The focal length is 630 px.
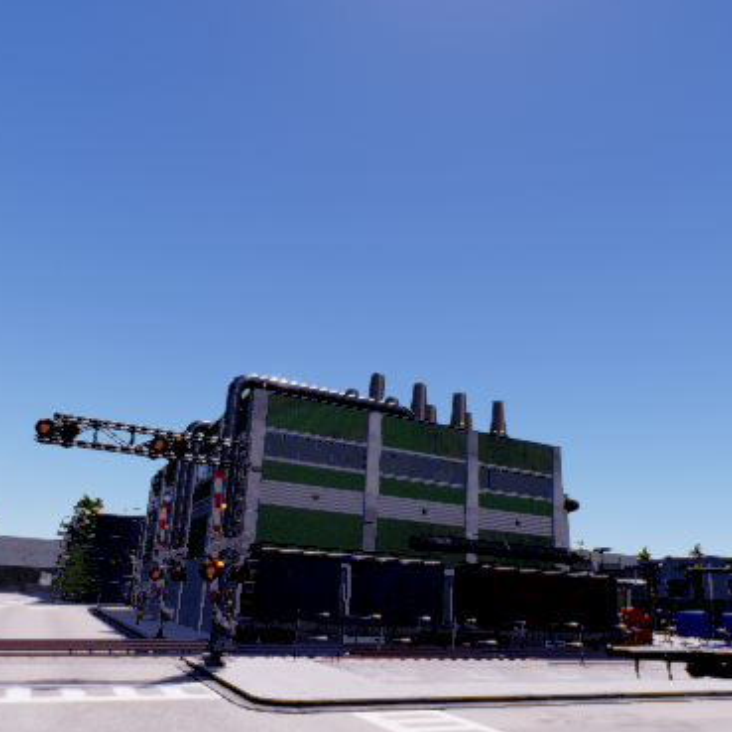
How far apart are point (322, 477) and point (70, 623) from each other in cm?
2269

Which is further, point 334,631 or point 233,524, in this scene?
point 334,631

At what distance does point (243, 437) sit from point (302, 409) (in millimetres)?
4296

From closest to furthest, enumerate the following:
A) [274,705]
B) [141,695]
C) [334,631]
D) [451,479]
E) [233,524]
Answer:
[274,705]
[141,695]
[233,524]
[334,631]
[451,479]

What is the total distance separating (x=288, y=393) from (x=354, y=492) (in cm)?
775

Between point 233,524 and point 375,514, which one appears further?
point 375,514

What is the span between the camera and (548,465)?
4859 centimetres

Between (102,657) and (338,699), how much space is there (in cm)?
1224

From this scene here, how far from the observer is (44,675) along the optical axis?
20.1 metres

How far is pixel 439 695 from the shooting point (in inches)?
730

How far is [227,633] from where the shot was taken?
76.4 ft

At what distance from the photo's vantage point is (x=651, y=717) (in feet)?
60.3

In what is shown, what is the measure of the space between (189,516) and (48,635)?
1686cm

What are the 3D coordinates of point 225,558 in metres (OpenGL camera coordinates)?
(-5.55, -7.75, -24.26)

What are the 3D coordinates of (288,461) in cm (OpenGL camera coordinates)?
(-484, -626, -3914)

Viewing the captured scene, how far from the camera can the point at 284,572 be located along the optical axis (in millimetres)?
31768

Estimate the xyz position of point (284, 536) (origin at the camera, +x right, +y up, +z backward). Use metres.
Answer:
(-4.94, -10.63, -37.53)

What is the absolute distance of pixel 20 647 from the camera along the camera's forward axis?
24.5 metres

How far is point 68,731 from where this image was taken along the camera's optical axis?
42.0 feet

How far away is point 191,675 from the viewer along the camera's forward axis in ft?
70.9

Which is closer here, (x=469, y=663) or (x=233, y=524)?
(x=233, y=524)

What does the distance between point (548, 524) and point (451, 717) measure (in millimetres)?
32458

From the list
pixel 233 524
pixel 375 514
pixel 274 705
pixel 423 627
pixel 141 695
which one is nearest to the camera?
pixel 274 705
